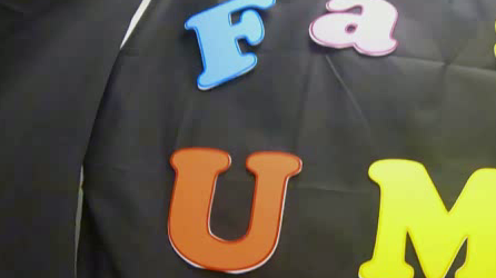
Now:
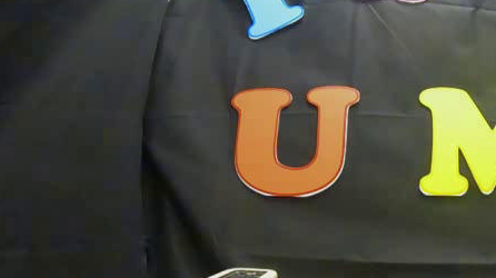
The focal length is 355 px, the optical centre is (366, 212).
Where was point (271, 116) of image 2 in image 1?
[208, 180]
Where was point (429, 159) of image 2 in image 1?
[373, 243]
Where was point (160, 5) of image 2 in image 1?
[116, 41]
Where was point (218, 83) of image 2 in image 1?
[161, 136]
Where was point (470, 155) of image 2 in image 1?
[420, 240]
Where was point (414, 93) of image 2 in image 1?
[363, 165]
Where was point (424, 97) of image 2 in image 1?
[374, 170]
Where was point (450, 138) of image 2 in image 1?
[399, 220]
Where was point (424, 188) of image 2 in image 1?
[363, 276]
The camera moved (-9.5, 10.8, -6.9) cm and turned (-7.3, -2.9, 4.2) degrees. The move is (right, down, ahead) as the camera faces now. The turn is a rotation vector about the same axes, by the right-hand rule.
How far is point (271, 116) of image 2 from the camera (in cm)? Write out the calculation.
Same point in image 1: (208, 180)
Lens distortion: too large to triangulate
Depth by eye ≈ 79.7 cm
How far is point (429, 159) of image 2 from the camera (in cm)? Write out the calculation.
Same point in image 1: (373, 243)
Lens distortion: too large to triangulate
Depth by eye ≈ 78.6 cm
